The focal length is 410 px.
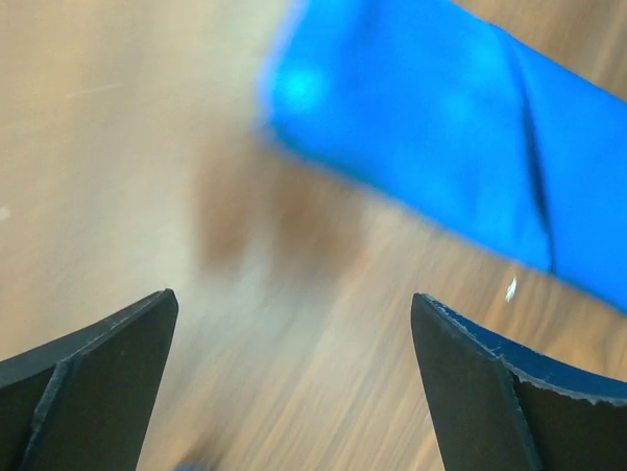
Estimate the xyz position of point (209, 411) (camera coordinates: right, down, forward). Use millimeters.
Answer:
(-62, 104, 239)

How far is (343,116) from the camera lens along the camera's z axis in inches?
6.76

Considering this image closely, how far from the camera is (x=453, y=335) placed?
0.10 meters

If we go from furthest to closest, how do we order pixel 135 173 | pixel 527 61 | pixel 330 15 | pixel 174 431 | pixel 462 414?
pixel 174 431 > pixel 135 173 > pixel 527 61 > pixel 330 15 > pixel 462 414

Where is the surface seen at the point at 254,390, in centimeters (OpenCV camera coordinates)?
(-3.5, 9.0, 23.7)

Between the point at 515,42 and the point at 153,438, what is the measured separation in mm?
288

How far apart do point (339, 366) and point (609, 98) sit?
19.6 centimetres

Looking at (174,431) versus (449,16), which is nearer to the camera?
(449,16)

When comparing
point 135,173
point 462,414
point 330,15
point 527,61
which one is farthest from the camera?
point 135,173

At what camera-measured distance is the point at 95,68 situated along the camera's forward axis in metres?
0.20

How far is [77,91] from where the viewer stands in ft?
0.65

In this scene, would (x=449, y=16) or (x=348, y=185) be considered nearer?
(x=449, y=16)

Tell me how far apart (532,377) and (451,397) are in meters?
0.04

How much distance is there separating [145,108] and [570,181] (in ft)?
0.70

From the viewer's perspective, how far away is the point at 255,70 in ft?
0.66

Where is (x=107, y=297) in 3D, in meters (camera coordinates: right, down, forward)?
(-0.112, 0.034, 0.221)

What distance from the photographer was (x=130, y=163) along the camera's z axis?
207 mm

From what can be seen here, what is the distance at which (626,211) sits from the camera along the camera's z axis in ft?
0.66

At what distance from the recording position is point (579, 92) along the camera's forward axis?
192 mm

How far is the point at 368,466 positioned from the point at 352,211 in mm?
162

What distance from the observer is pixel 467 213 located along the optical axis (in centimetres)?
20.0

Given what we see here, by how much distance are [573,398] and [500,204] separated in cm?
15.6
